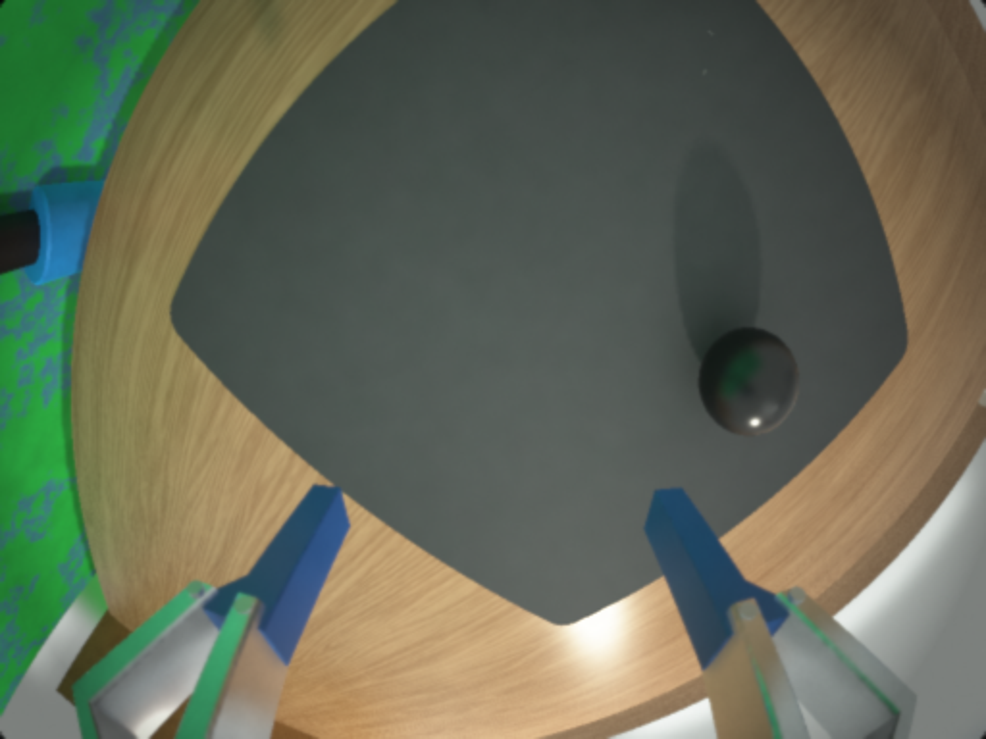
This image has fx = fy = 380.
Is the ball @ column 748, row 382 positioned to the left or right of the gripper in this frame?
Right

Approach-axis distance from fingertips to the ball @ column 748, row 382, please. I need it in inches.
~2.0 in

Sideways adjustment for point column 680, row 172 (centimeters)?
Right by 9.1 cm

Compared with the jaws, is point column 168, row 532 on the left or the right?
Left

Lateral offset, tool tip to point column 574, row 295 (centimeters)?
Right by 3.7 cm

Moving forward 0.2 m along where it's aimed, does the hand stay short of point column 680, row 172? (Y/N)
N

